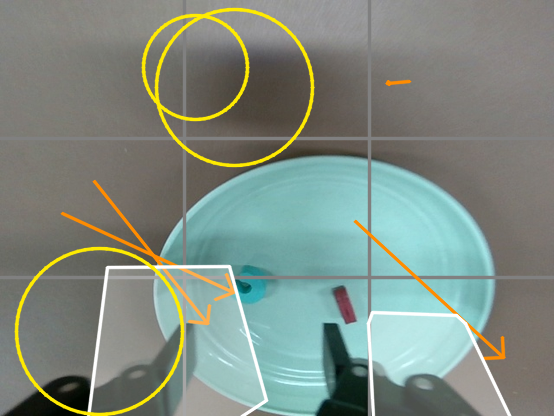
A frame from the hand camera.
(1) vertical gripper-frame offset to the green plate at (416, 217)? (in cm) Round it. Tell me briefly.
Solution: Around 6 cm up, I think.
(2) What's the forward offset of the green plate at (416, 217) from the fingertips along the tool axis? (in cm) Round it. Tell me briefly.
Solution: Estimated 3 cm.
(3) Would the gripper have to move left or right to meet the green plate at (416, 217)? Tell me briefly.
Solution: Right!
